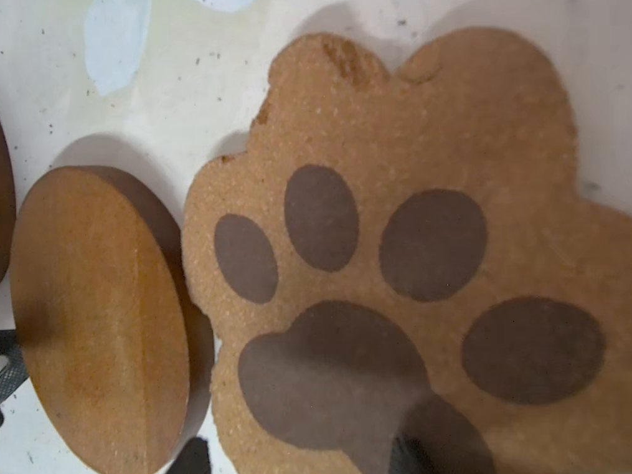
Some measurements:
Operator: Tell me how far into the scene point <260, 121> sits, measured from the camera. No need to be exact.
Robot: 11 centimeters
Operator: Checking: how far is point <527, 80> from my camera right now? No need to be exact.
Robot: 8 centimeters
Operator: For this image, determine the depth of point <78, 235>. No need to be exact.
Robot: 14 centimeters
